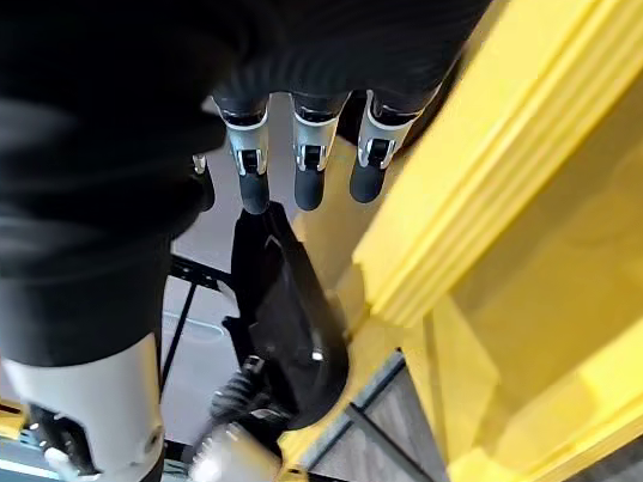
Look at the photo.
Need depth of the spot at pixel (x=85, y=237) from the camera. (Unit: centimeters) 5.7 centimeters
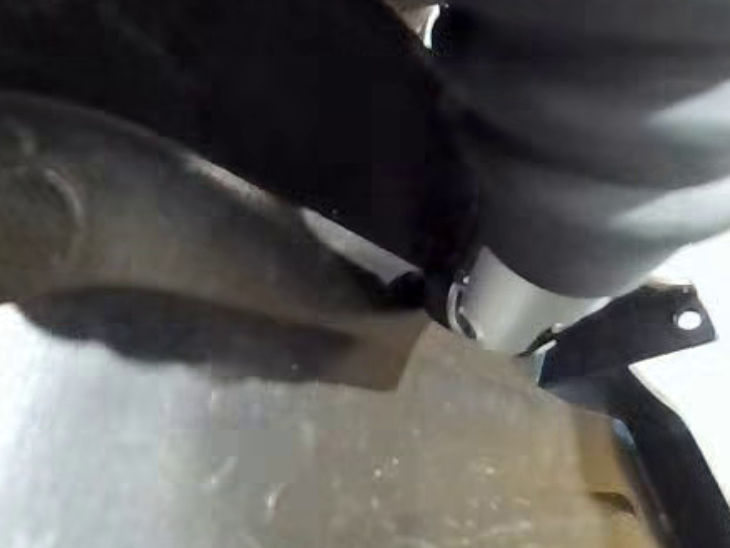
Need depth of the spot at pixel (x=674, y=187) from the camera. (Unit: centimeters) 6.8 centimeters
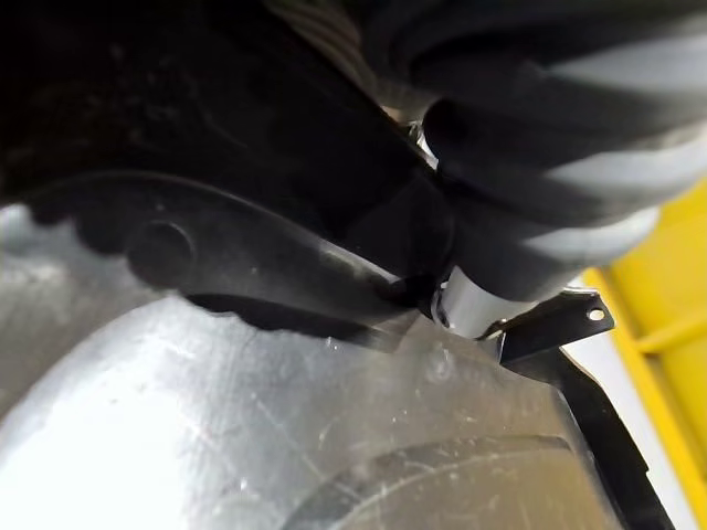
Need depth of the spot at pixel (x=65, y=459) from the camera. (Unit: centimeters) 6.4 centimeters
